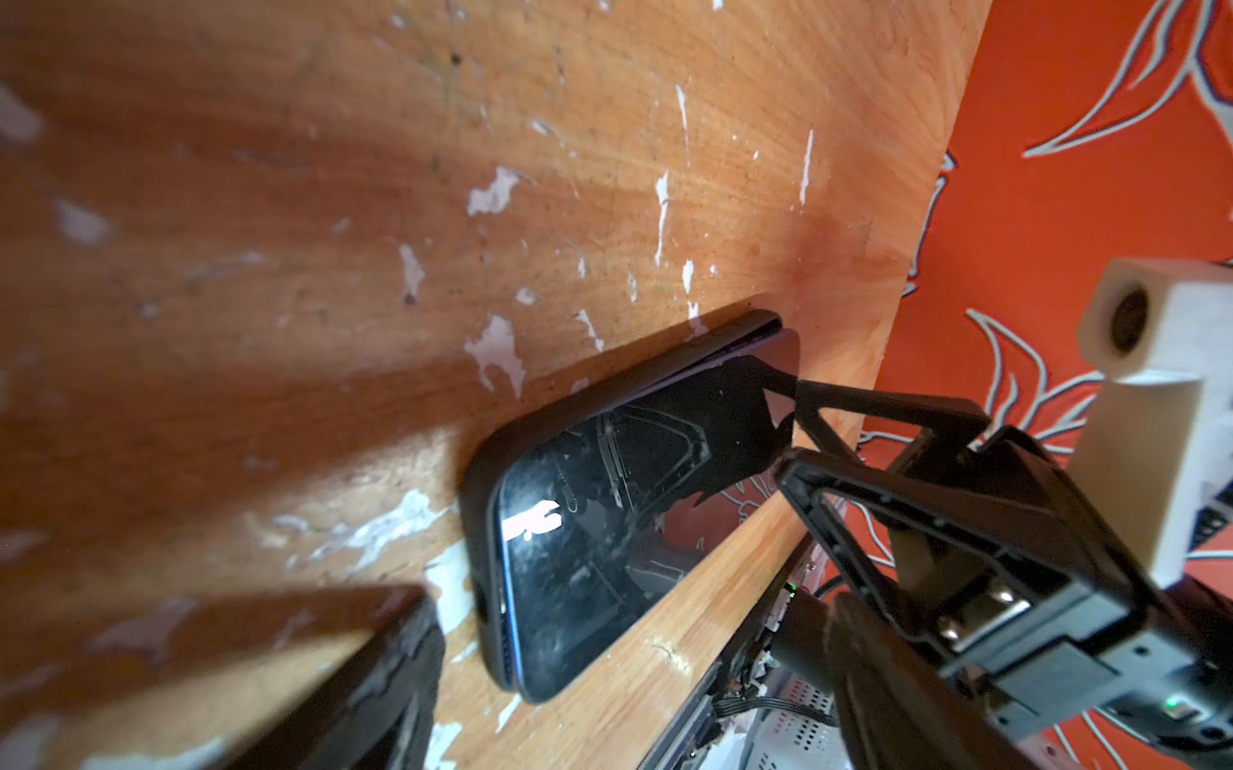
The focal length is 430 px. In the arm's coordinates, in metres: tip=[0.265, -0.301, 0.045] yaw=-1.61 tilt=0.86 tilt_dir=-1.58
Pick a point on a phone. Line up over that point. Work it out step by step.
Phone: at (610, 487)
Spot straight below the gripper: (555, 565)
Gap right in the picture ≈ 0.020 m
Gap up in the picture ≈ 0.010 m
Picture right, in the arm's axes = (cos(yaw), sin(yaw)) = (cos(-1.61), sin(-1.61)) = (-0.039, -0.999)
Picture up, in the arm's axes = (-sin(yaw), cos(yaw)) = (0.999, -0.039)
Move = gap right * picture right + gap up * picture up = 0.020 * (-0.039, -0.999) + 0.010 * (0.999, -0.039) = (0.009, -0.020) m
Goal = tip + move = (0.265, -0.301) + (0.009, -0.020) = (0.274, -0.321) m
Length of the move = sqrt(0.009^2 + (-0.020)^2) = 0.022 m
Lined up before the move (within 0.02 m)? 0.022 >= 0.02, so no
